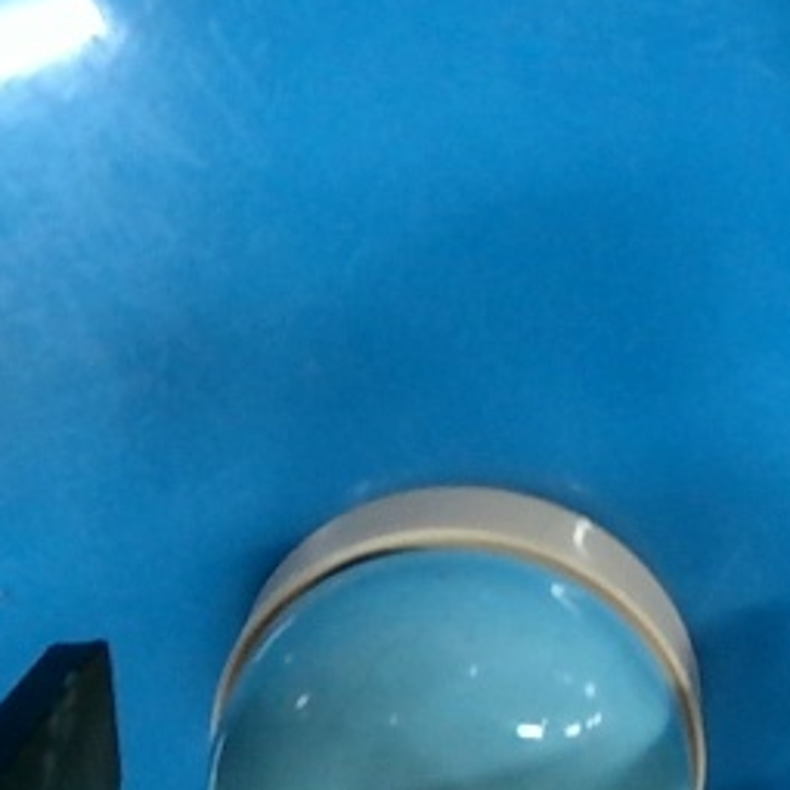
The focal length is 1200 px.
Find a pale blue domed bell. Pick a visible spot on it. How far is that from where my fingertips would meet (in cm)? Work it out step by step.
Where the fingertips would meet: at (467, 658), depth: about 16.4 cm
Pale blue domed bell: at (456, 763), depth: about 12.9 cm
Ahead = object depth - fingertip depth = 12.9 - 16.4 = -3.5 cm
Right of the fingertips: about 0.1 cm
Down from the fingertips: about -0.1 cm
Distance = sqrt(ahead^2 + right^2 + down^2) = sqrt((-3.5)^2 + 0.1^2 + (-0.1)^2) = 3.5 cm
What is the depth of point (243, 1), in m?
0.15
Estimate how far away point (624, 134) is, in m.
0.15
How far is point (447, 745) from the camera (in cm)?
13.0
